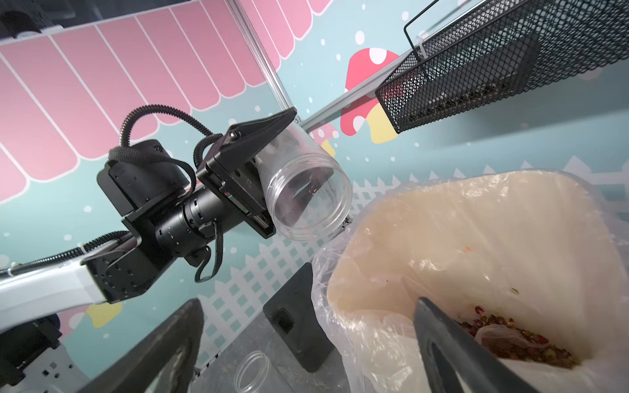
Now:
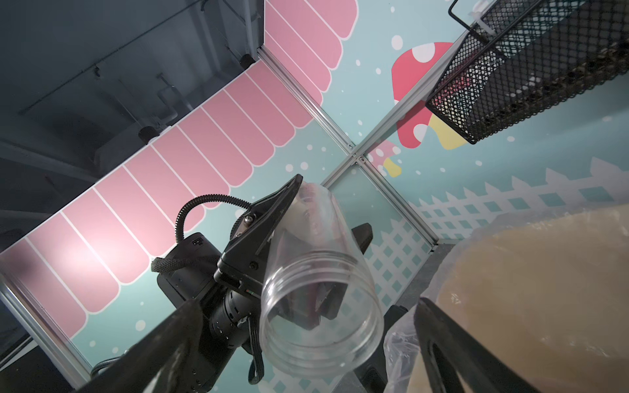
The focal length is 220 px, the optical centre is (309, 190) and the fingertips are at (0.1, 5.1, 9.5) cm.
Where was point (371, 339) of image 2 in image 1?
[339, 218]
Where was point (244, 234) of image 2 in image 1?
[237, 143]
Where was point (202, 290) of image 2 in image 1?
[158, 195]
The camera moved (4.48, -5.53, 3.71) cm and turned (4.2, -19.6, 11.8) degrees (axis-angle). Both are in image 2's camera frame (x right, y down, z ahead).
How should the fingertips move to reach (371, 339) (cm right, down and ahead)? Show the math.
Same point in image 1: (339, 218)
Lens distortion: small
With the camera's turn undone = (339, 218) rotated by (-4.2, 19.6, -11.8) degrees = (431, 223)
Shift in y = 223 - 339 = -116 px
Pixels from centre = 223 - 190 = 33 px
Depth = (focal length * move down - pixels from centre * move ahead) / shift = (220 * (-5.53) - 33 * 3.71) / (-116) = (-1216.6 - 122.43) / (-116) = -1339.03 / (-116) = 11.5 cm
Right of the camera: about 3.3 cm
Down from the camera: about 7.2 cm
Offset = (right, down, depth) - fingertips = (3.3, 7.2, 11.5) - (0.1, 5.1, 9.5) = (3.2, 2.1, 2.0) cm
Between the fingers? no
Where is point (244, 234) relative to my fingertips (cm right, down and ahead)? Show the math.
Same point in image 1: (237, 143)
Lens distortion: small, but non-square pixels can throw off triangulation
Depth: about 17.7 cm
Right of the camera: about -5.2 cm
Down from the camera: about 3.3 cm
Offset = (right, down, depth) - fingertips = (-5.2, 3.3, 17.7) - (0.1, 5.1, 9.5) = (-5.3, -1.8, 8.2) cm
Between the fingers? no
